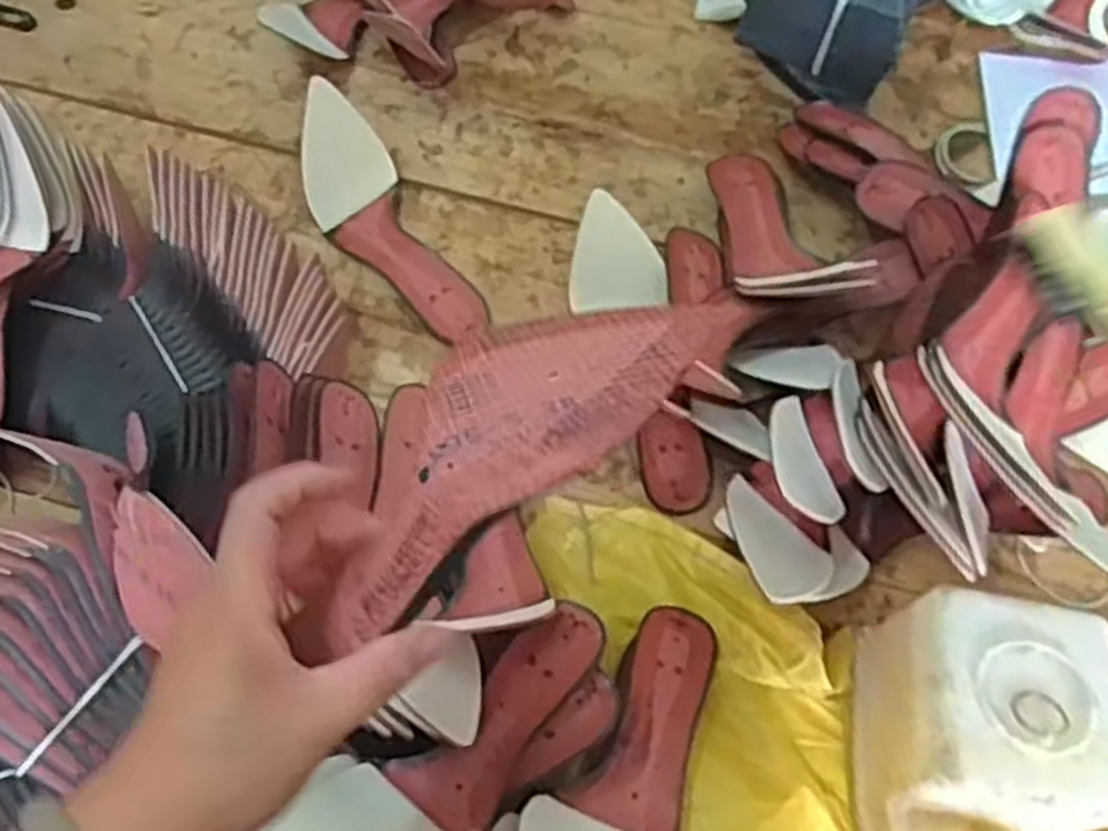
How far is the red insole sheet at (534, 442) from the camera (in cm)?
36.9
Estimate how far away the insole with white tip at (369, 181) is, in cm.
81.7
